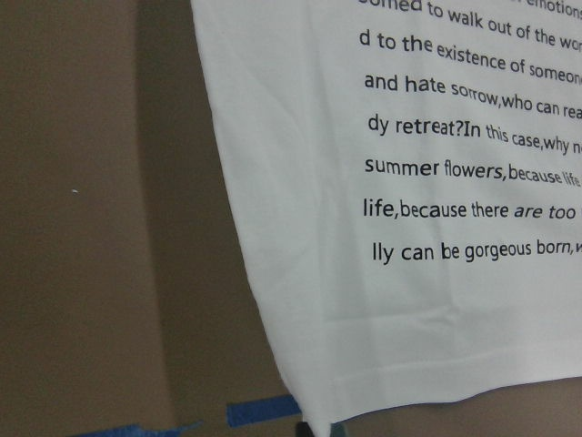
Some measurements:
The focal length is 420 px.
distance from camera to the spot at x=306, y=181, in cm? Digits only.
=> 20
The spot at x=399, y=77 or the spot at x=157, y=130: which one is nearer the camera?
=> spot at x=157, y=130
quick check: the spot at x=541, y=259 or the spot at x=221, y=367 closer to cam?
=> spot at x=221, y=367
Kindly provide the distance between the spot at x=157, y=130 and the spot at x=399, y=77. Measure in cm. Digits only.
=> 13
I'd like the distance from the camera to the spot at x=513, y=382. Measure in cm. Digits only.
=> 25
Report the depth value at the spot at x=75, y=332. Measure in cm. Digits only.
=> 17
